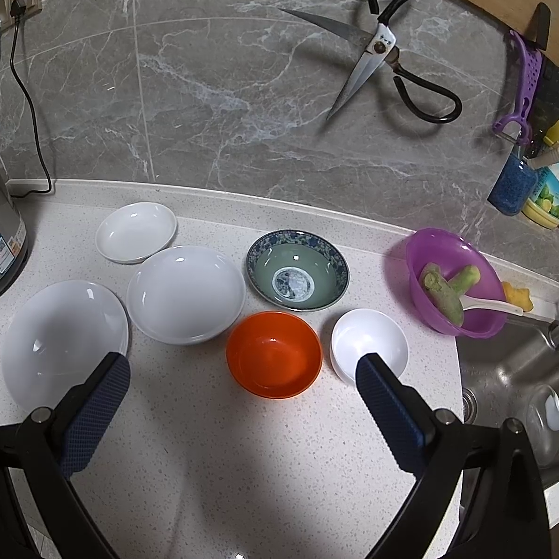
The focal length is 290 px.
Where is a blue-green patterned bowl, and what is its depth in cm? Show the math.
Location: (297, 277)
Edge pixels: (247, 253), (347, 287)
Span in pixels = √((347 − 247)² + (287 − 253)²) = 106 px
Physical span ≈ 14.7 cm
Distance from the camera = focal length × physical span / span in pixels = 290 × 14.7 / 106 = 40.2 cm
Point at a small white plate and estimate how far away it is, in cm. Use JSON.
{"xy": [137, 232], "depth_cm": 48.2}
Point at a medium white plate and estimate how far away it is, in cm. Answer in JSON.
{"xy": [186, 294], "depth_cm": 40.5}
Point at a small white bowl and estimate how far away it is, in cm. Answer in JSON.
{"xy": [370, 344], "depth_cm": 36.4}
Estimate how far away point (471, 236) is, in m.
0.402
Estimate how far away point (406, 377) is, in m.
0.332
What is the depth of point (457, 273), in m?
0.411
